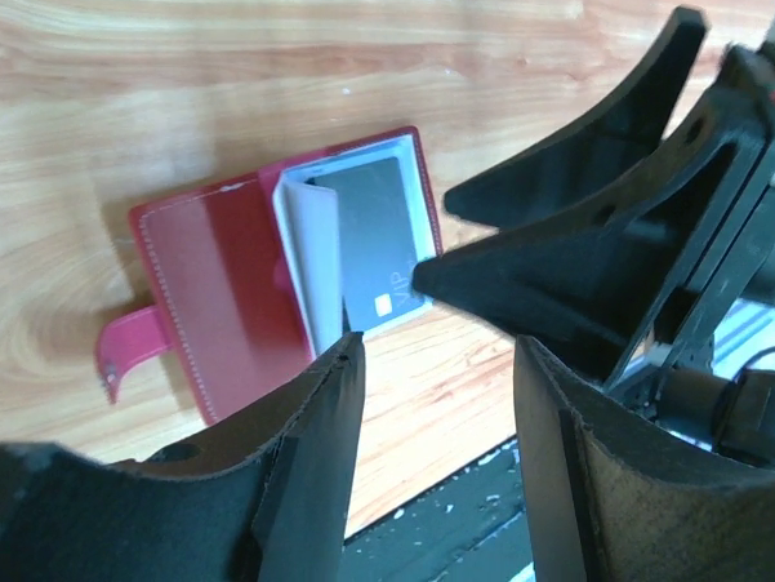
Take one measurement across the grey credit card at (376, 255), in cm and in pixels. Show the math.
Actual size ≈ 8.3 cm
Endpoints: (352, 168), (394, 317)
Size in pixels = sqrt((394 - 352)^2 + (317 - 168)^2) = 155 px
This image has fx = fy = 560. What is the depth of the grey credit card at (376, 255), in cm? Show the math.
Distance from the camera = focal length * actual size / size in pixels = 560 * 8.3 / 155 = 30.0 cm
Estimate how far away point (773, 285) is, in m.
0.174
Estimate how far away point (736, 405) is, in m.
0.460
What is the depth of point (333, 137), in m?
0.283
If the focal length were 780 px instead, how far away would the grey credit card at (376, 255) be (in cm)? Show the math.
Distance from the camera = focal length * actual size / size in pixels = 780 * 8.3 / 155 = 41.8 cm
